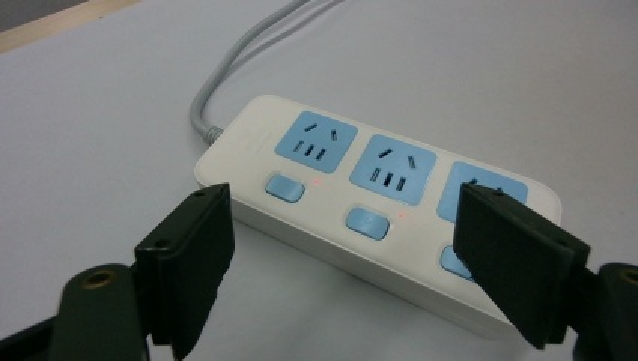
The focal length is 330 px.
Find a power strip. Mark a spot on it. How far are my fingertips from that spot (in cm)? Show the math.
Where the fingertips would meet: pixel (347, 202), depth ≈ 11.4 cm
Power strip: pixel (343, 188), depth ≈ 15.4 cm
Forward = object depth − fingertip depth = 15.4 − 11.4 = 4.0 cm
Right of the fingertips ≈ 0.2 cm
Down from the fingertips ≈ -0.4 cm
Total distance = √(forward² + right² + down²) = √(4.0² + 0.2² + (-0.4)²) = 4.0 cm
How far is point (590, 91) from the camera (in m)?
0.23
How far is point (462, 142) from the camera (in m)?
0.20
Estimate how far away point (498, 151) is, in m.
0.20
